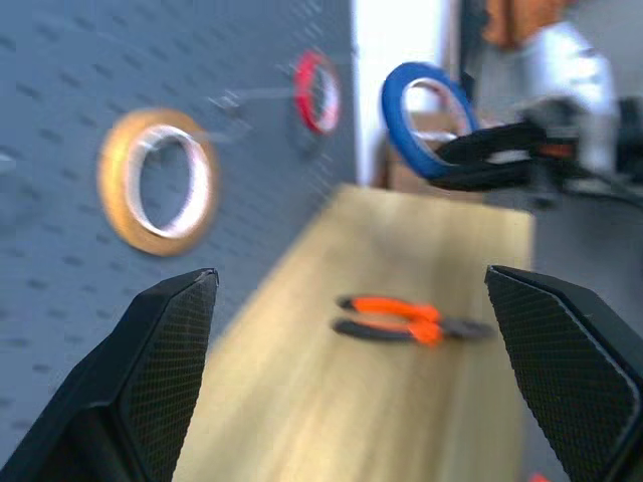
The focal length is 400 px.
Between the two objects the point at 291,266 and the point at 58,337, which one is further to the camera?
the point at 291,266

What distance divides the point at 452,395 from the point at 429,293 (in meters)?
0.117

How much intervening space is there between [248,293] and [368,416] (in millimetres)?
176

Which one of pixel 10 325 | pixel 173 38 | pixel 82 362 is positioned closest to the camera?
pixel 82 362

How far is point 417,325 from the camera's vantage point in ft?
1.295

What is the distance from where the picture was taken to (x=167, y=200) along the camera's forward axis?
11.08 inches

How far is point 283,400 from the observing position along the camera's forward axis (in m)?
0.358

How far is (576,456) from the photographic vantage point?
0.070m

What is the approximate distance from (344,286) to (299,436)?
0.178 metres

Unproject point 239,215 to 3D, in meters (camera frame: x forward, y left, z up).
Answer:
(0.379, 0.078, 0.026)

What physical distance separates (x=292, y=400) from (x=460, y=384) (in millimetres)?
153

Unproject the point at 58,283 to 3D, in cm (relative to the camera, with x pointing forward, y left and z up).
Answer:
(22.6, 15.1, -2.4)

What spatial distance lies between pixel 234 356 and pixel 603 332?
0.363 metres

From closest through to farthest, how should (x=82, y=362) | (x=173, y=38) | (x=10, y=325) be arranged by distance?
(x=82, y=362), (x=10, y=325), (x=173, y=38)

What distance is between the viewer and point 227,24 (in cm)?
32.0

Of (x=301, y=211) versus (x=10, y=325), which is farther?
(x=301, y=211)

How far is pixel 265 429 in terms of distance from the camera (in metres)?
0.338

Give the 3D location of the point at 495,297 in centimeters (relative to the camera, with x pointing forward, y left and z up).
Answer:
(10.3, -4.5, -1.4)

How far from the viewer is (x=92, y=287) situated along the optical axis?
243 mm

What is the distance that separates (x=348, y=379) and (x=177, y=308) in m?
0.323

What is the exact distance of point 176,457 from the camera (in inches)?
2.97

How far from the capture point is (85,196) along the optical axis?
228mm

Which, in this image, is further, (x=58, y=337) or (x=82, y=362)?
(x=58, y=337)
